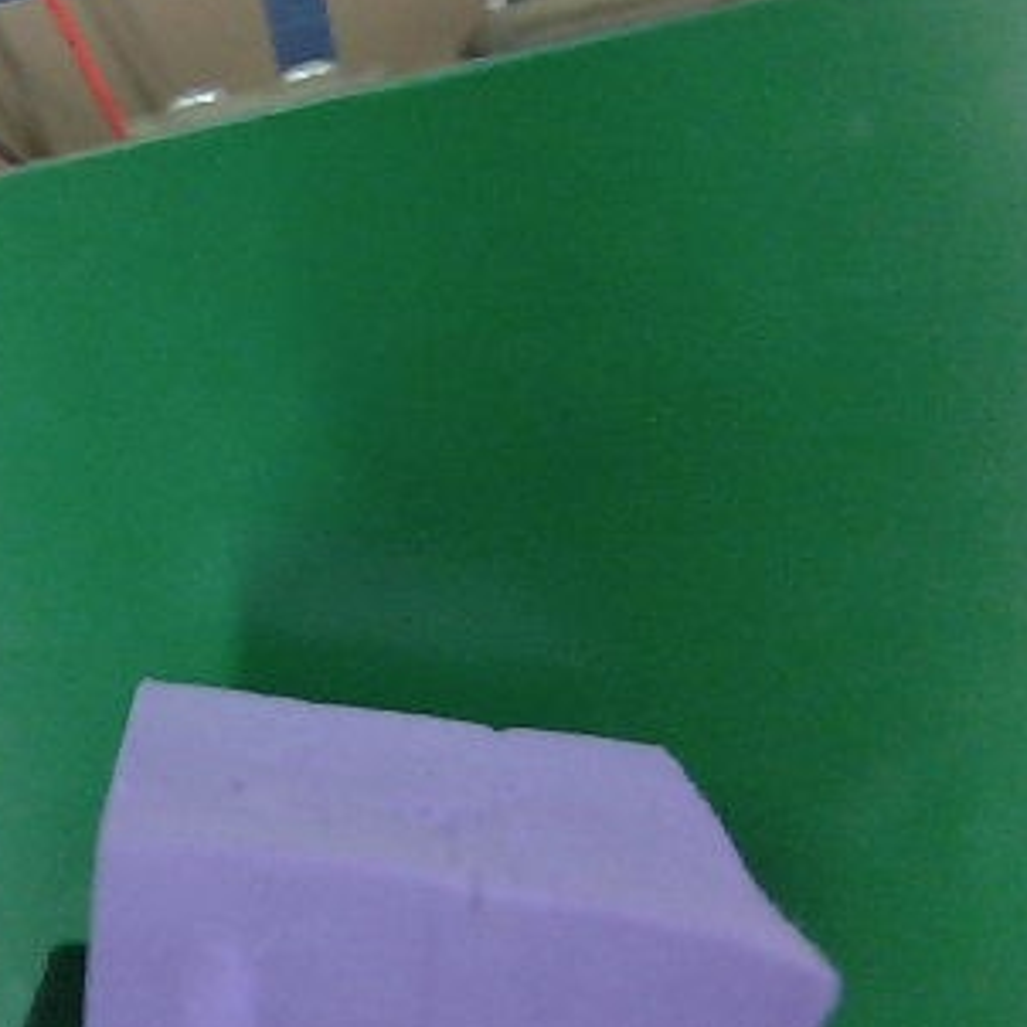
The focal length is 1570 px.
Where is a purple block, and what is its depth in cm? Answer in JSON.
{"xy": [453, 994], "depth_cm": 13.5}
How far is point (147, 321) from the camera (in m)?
0.192
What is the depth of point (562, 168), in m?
0.189
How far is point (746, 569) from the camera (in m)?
0.193
